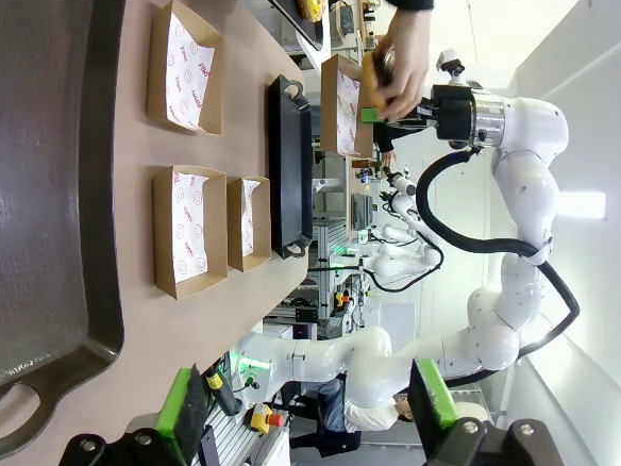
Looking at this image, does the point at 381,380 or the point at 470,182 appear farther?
the point at 470,182

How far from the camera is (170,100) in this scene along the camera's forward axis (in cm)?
41.4

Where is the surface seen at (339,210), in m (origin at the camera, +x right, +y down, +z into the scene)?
(0.207, -0.162, 2.712)

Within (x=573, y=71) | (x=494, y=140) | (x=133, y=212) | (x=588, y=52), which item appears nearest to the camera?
(x=133, y=212)

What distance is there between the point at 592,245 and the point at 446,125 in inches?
101.01

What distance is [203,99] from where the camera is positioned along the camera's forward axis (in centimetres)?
49.3

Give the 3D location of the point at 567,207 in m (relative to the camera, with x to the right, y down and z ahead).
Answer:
(2.147, -0.224, 2.724)

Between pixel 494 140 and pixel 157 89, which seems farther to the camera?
pixel 494 140

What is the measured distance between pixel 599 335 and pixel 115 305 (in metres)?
2.93

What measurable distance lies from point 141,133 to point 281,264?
51.8 centimetres

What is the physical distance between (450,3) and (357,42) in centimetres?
159.5

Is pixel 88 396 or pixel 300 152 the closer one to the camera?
pixel 88 396

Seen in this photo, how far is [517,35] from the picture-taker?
3.77 metres

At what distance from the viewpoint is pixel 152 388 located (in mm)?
375

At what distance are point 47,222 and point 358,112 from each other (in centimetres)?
46.0

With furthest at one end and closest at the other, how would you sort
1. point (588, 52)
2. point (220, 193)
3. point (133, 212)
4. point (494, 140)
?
point (588, 52) > point (494, 140) > point (220, 193) > point (133, 212)

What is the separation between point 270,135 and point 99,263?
0.54 meters

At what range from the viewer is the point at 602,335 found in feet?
6.78

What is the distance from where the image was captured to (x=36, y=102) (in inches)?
8.89

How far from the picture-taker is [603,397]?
6.239ft

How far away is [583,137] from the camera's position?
2.38 meters

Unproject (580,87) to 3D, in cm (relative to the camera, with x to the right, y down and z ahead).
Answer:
(207.2, -112.9, 229.9)

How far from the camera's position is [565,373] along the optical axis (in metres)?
2.55
